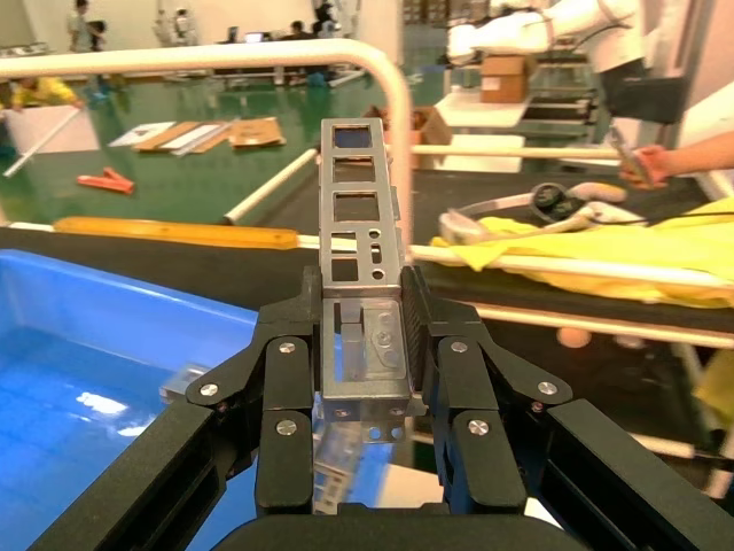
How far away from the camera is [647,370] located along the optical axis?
1.290m

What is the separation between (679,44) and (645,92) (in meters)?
0.147

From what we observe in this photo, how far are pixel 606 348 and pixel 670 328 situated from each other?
0.551 meters

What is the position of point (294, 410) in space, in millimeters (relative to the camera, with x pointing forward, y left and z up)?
(101, 15, -28)

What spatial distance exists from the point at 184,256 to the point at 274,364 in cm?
54.4

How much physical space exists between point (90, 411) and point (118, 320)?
0.067 metres

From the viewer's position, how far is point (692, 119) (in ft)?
5.118

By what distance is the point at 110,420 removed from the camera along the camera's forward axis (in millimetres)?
318

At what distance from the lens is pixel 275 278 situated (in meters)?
0.573

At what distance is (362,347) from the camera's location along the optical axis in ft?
0.512

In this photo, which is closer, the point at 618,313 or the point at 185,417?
the point at 185,417

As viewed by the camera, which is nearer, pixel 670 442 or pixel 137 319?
pixel 137 319

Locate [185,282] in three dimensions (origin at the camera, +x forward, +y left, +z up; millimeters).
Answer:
(554, 207, -8)

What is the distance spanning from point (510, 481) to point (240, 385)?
0.058 meters

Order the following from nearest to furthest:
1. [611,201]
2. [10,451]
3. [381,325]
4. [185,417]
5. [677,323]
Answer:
[185,417] → [381,325] → [10,451] → [677,323] → [611,201]

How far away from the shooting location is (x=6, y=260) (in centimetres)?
35.7

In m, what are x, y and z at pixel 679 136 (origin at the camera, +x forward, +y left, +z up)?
(1.592, -0.954, 0.428)

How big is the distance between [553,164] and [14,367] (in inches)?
55.50

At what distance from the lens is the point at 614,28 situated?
1.455 metres

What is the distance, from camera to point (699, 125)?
1.551m

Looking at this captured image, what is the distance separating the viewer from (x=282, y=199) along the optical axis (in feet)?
4.433

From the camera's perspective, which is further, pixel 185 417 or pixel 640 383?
pixel 640 383

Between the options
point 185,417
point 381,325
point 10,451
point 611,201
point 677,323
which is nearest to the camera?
point 185,417
